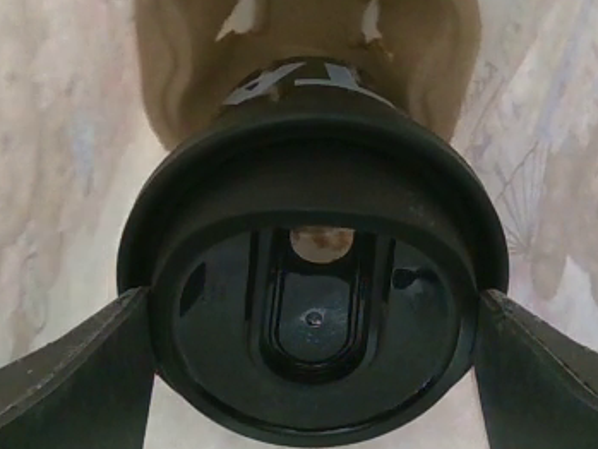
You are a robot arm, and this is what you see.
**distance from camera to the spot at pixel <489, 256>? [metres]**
0.145m

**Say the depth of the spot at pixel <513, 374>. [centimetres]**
11.7cm

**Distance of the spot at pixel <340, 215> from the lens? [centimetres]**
12.4cm

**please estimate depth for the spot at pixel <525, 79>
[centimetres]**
25.4cm

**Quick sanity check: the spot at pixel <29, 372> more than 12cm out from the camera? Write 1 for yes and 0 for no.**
0

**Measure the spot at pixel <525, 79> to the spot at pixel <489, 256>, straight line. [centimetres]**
13.4cm

